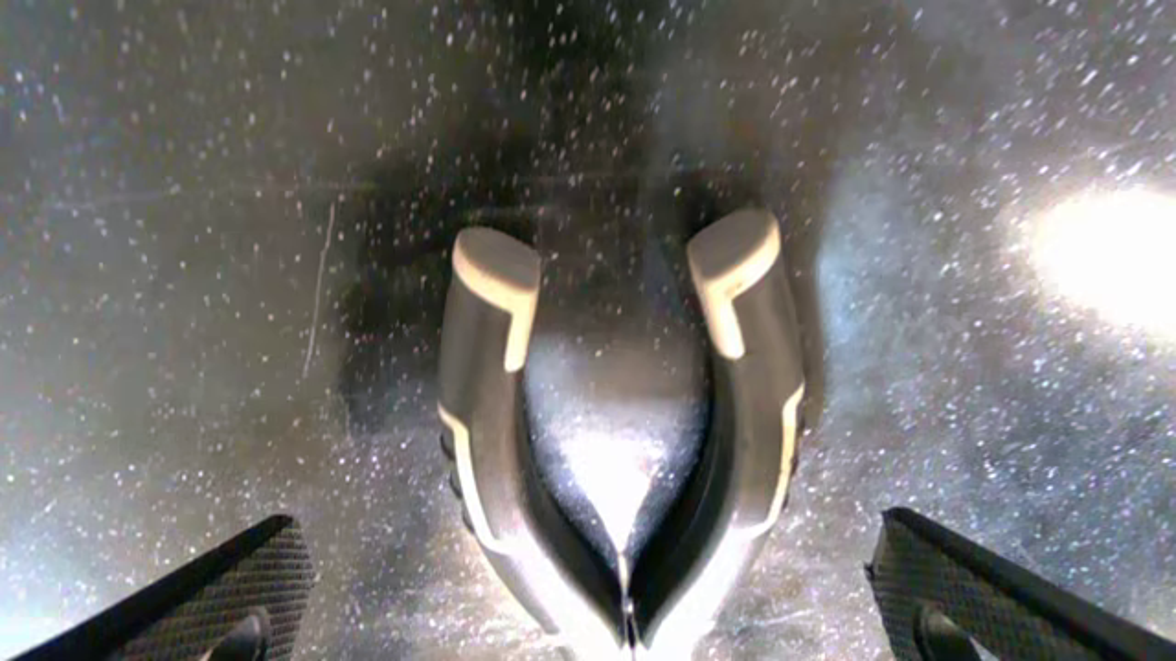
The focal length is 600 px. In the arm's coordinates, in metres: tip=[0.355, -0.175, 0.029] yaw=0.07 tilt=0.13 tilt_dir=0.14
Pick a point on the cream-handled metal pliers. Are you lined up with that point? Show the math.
Cream-handled metal pliers: pixel (757, 395)
Spot straight below the gripper: (571, 477)
Error right in the image ≈ 0.026 m
Error up in the image ≈ 0.028 m
Image right, in the arm's axes = (cos(yaw), sin(yaw)) = (cos(0.07), sin(0.07)) = (0.998, 0.070)
Image up, in the arm's axes = (-sin(yaw), cos(yaw)) = (-0.070, 0.998)
Move = error right × image right + error up × image up = 0.026 × (0.998, 0.070) + 0.028 × (-0.070, 0.998) = (0.024, 0.030) m
Target = tip + move = (0.355, -0.175) + (0.024, 0.030) = (0.379, -0.145) m
Distance to move = √(0.024² + 0.030²) = 0.038 m
Lined up (within 0.02 m)? 0.038 ≥ 0.02, so no
